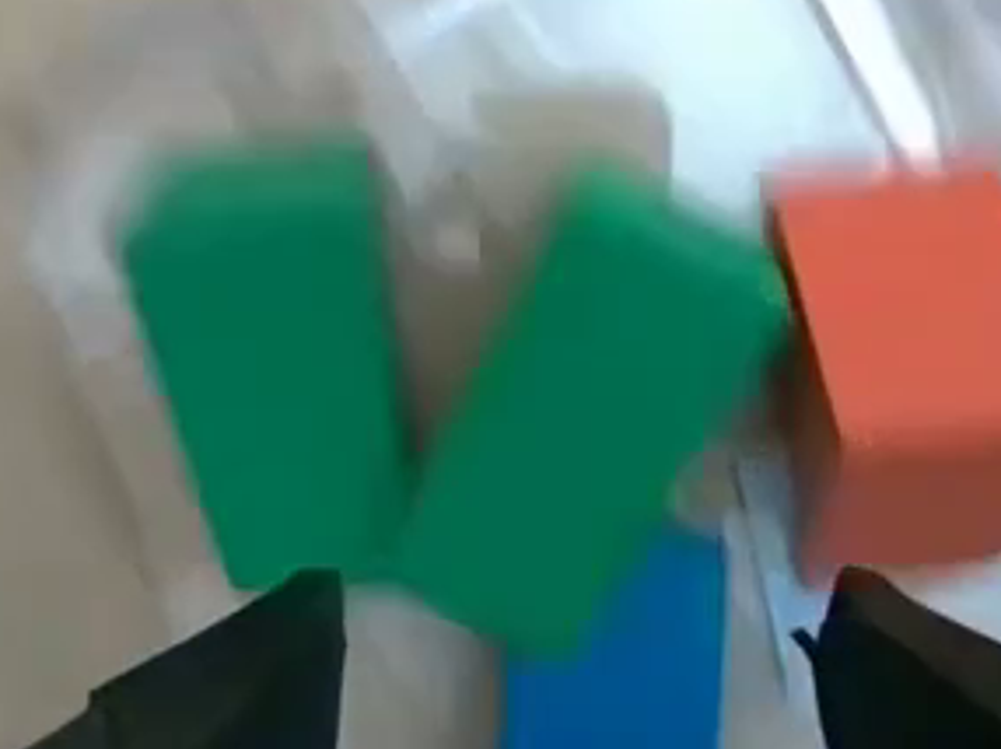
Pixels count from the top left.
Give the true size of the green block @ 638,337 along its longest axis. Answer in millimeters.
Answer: It's about 58 millimeters long.
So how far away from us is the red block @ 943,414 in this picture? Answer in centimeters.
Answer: It's about 12.6 centimeters away.
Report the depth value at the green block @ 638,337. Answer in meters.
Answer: The green block @ 638,337 sits about 0.131 meters away.
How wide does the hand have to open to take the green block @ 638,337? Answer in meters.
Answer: Probably around 0.027 meters.
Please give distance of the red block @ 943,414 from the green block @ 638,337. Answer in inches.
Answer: Straight line: 1.4 inches.
